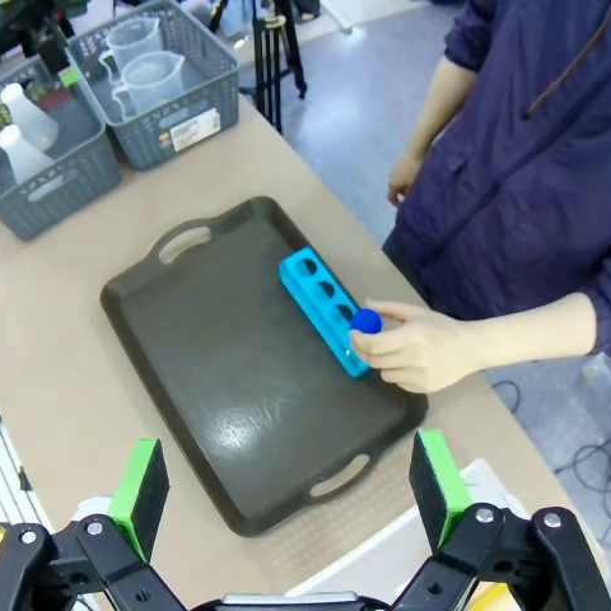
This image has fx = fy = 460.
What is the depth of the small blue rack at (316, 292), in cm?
60.3
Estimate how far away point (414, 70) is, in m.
2.060
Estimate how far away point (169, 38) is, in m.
0.801
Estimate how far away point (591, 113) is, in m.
0.377
